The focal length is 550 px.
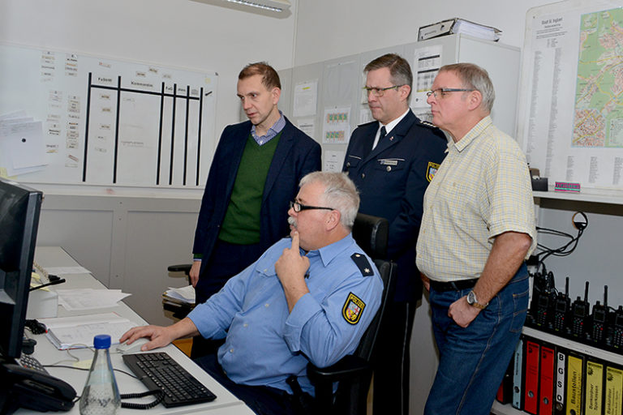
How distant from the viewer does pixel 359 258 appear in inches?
67.9

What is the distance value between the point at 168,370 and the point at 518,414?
161cm

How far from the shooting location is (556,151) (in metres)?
2.43

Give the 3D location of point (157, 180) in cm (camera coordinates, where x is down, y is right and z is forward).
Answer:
(-19, -106, 382)

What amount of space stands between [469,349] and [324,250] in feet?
2.14

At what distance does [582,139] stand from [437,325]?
1013 millimetres

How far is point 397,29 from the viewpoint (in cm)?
347

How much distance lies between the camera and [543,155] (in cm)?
248

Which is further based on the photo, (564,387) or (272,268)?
(564,387)

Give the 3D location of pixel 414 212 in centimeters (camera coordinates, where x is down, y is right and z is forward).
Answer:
(2, 43, 231)

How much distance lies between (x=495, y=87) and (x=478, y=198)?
0.86 meters

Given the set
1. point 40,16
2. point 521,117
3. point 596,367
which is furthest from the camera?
point 40,16

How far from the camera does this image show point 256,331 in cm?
173

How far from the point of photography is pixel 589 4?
230 cm

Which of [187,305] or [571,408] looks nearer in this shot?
[571,408]

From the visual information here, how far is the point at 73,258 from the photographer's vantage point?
325 centimetres

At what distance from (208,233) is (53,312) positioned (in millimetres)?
916

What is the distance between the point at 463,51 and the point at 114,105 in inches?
90.3

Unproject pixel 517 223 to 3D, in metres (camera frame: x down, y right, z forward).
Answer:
(0.05, 0.66, 1.78)

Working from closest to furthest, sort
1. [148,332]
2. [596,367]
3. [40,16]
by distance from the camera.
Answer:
[148,332] < [596,367] < [40,16]

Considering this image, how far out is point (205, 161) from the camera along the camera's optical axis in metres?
4.00

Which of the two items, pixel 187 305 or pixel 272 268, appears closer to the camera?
pixel 272 268

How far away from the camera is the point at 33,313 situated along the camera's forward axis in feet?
6.04
